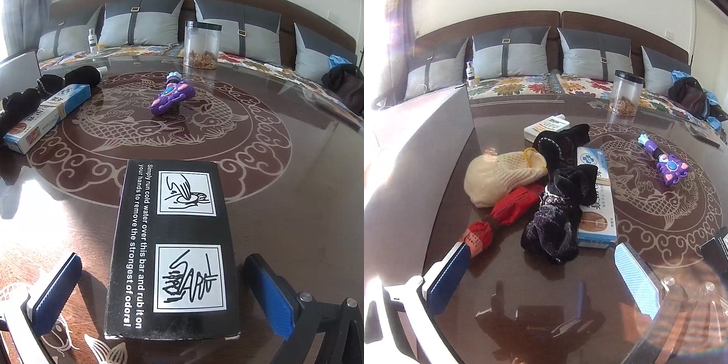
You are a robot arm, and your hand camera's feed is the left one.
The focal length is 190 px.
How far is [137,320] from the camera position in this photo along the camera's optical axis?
0.197 ft

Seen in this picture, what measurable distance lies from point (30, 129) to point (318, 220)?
1.022ft

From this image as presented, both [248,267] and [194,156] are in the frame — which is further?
[194,156]

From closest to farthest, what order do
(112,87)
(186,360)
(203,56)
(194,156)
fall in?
1. (186,360)
2. (194,156)
3. (112,87)
4. (203,56)

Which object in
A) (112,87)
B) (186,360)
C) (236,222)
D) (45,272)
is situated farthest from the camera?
(112,87)

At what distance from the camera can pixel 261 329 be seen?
0.278 feet

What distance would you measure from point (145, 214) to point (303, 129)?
0.915ft

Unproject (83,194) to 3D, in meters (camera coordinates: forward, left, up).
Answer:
(0.140, 0.078, -0.009)

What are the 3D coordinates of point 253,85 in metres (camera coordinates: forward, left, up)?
(0.353, -0.154, 0.203)

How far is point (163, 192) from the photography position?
10.3 cm

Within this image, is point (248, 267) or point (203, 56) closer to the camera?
point (248, 267)

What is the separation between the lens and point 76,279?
3.51 inches

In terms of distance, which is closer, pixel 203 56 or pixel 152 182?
pixel 152 182

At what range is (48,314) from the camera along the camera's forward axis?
2.10 inches

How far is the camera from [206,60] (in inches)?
15.36

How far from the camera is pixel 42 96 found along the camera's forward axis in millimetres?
233

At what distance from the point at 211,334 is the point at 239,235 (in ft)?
0.255

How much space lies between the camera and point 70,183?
146 millimetres

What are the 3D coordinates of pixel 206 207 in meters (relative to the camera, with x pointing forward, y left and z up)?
(0.100, -0.013, -0.013)

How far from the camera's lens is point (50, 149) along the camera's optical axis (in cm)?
17.5

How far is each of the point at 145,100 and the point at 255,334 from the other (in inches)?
11.23

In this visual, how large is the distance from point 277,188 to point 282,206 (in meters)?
0.020

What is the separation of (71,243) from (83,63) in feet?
1.913
